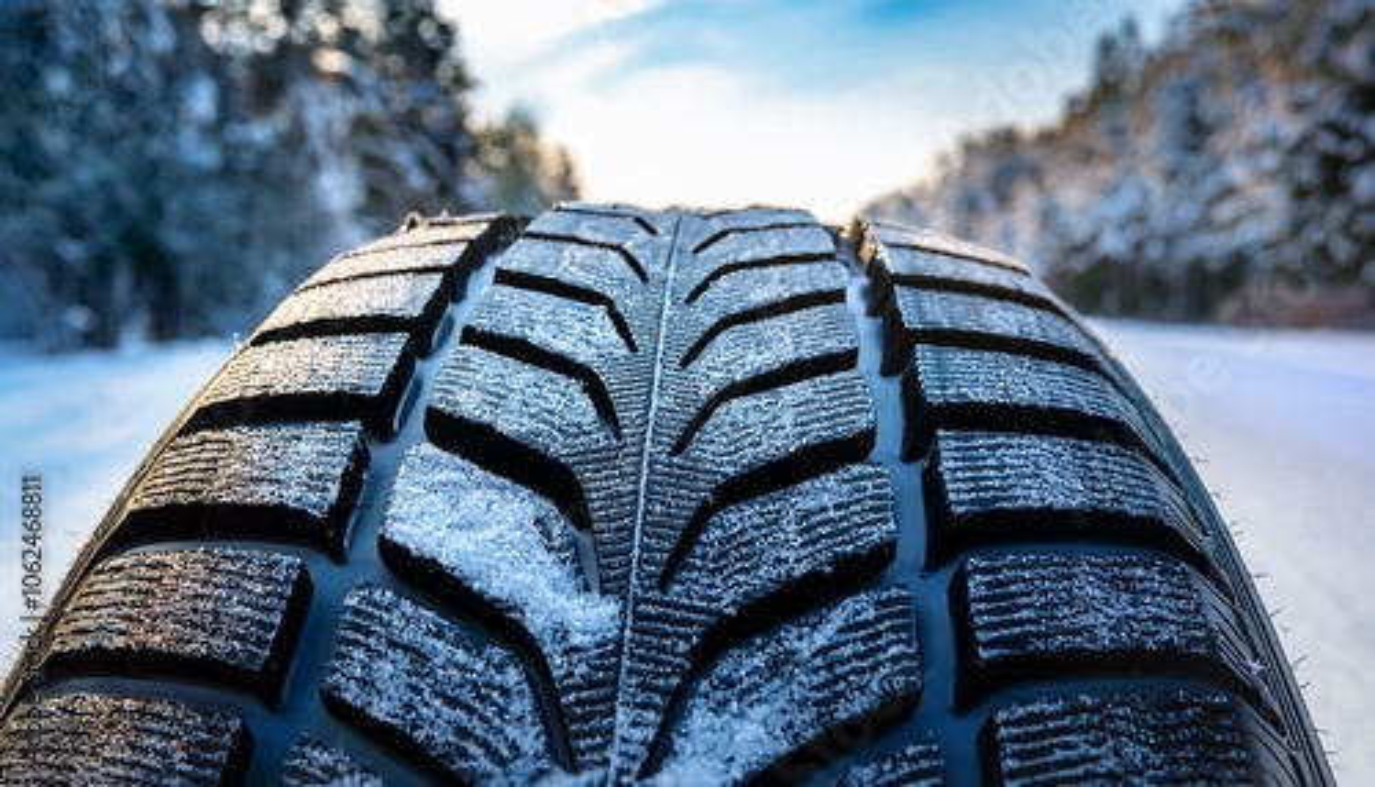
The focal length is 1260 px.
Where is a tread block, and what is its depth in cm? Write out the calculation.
Pixel: (1093, 620)
Opposite edges: (955, 612), (1241, 628)
Apparent size = sqrt((1241 - 955)^2 + (628 - 612)^2) = 286 px
Physical size: about 4.5 cm
Distance = focal length * physical size / apparent size = 1260 * 4.5 / 286 = 19.8 cm
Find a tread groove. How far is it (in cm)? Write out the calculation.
Pixel: (763, 386)
Opposite edges: (669, 449), (856, 350)
Apparent size = sqrt((856 - 669)^2 + (449 - 350)^2) = 212 px
Physical size: about 4.2 cm
Distance = focal length * physical size / apparent size = 1260 * 4.2 / 212 = 25.0 cm
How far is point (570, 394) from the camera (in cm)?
24.0
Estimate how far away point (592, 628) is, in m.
0.19
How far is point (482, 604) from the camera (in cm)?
19.8
